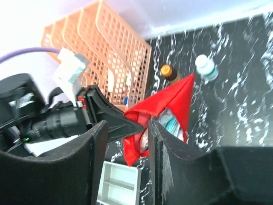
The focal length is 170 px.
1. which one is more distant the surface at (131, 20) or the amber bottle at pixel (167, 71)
the surface at (131, 20)
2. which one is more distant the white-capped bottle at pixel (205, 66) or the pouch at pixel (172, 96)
the white-capped bottle
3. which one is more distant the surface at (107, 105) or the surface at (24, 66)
the surface at (24, 66)
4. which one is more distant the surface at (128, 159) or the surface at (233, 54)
the surface at (233, 54)
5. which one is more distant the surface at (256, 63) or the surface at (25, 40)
the surface at (25, 40)
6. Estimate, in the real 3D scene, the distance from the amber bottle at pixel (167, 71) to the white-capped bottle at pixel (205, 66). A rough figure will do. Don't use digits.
ten centimetres
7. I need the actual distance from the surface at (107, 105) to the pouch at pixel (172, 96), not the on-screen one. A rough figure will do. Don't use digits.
twelve centimetres
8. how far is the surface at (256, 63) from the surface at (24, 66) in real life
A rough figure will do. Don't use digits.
seventy-eight centimetres
